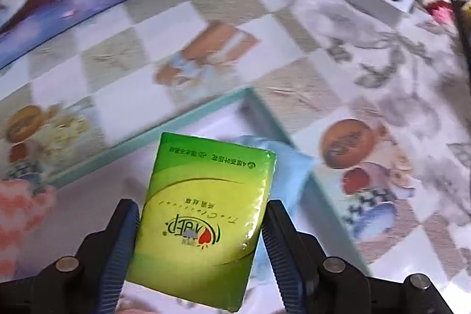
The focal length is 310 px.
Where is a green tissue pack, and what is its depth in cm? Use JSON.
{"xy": [204, 221], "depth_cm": 10.8}
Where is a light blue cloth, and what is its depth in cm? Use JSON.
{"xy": [286, 174], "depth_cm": 18.9}
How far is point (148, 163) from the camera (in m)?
0.248
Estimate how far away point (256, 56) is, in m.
0.283
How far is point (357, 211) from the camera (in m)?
0.209
